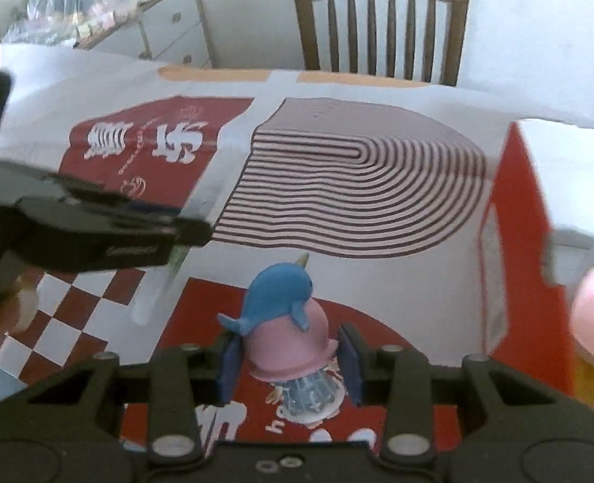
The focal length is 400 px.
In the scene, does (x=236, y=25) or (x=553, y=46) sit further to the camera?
(x=236, y=25)

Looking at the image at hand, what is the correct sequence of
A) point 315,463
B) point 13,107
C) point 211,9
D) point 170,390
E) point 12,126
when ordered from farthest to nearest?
point 211,9
point 13,107
point 12,126
point 170,390
point 315,463

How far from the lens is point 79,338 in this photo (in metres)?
0.264

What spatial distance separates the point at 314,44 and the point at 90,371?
107.3cm

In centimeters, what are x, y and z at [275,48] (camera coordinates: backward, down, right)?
(-110.7, -58.4, -6.3)

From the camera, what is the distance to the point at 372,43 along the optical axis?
998 millimetres

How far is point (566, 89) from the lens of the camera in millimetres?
922

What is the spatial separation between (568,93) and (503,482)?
4.178 feet

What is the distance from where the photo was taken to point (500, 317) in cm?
20.9

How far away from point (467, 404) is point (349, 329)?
53 mm

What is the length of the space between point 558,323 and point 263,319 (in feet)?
0.375

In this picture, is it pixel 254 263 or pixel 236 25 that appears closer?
pixel 254 263

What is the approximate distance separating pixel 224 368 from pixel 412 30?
3.576ft

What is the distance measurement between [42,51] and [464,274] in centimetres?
75.5

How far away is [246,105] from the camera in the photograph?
44.0 centimetres

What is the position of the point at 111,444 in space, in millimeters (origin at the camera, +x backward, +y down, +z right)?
(-53, 33, -30)

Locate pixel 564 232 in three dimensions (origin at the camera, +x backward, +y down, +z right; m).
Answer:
(-0.259, -0.006, 0.208)

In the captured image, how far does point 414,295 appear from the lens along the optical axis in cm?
26.2

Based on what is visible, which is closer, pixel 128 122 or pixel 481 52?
pixel 128 122

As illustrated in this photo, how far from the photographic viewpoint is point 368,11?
36.63 inches

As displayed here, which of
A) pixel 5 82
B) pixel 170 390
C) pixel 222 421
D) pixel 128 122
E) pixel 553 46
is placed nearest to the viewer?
pixel 170 390

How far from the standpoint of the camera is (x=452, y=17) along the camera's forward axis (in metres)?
0.852

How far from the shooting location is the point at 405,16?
0.921 meters
